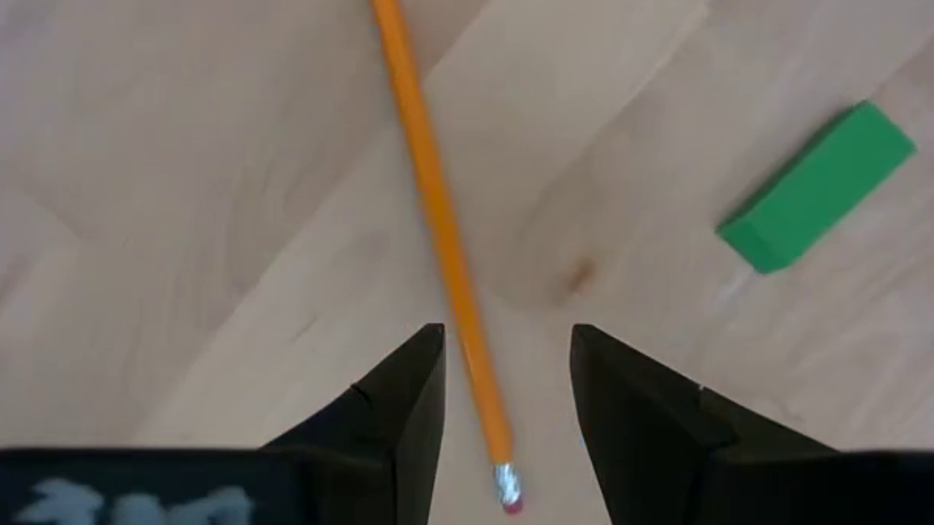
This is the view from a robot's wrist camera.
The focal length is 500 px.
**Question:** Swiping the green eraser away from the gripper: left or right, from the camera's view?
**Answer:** Right

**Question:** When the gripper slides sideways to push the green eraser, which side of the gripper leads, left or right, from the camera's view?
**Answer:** Right

